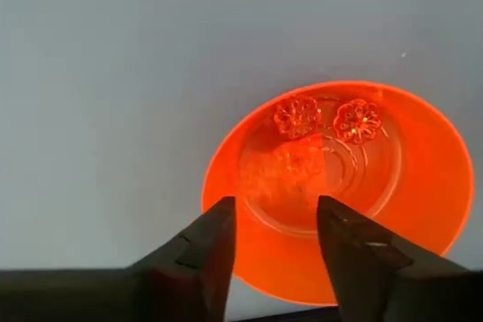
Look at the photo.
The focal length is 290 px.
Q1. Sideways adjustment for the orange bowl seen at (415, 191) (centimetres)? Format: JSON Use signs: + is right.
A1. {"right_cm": 7.6}

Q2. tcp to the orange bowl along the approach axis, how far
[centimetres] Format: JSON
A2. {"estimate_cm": 4.1}

